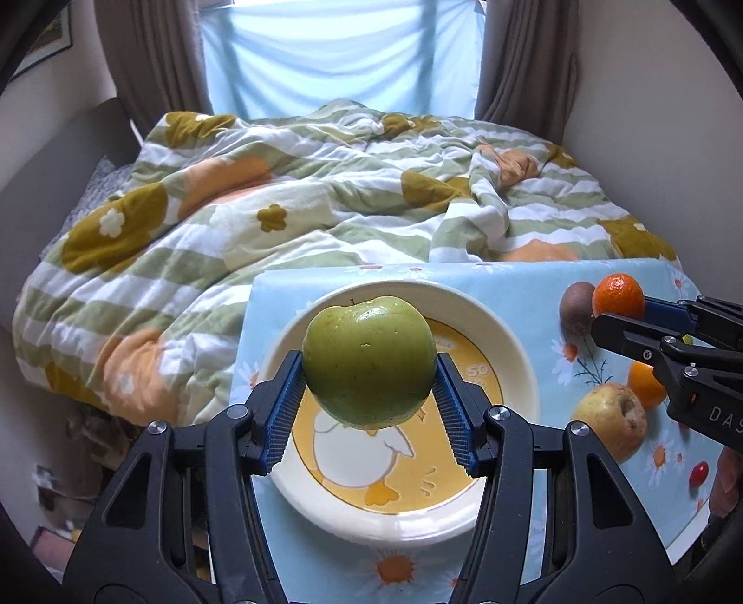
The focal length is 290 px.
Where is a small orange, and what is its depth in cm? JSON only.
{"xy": [607, 298], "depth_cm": 11.2}
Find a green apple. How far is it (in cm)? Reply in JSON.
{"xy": [367, 355], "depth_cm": 9.4}
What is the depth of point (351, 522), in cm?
13.1
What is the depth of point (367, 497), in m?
0.16
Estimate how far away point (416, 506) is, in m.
0.15
